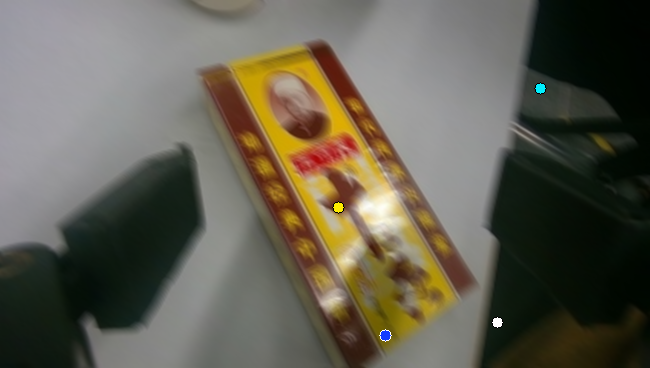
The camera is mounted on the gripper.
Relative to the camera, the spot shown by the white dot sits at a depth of 217mm.
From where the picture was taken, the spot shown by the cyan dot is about 1341mm away.
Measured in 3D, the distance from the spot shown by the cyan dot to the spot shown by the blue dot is 1562mm.
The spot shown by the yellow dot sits 121mm from the camera.
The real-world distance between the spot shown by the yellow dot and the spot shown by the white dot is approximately 167mm.
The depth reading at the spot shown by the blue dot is 109mm.
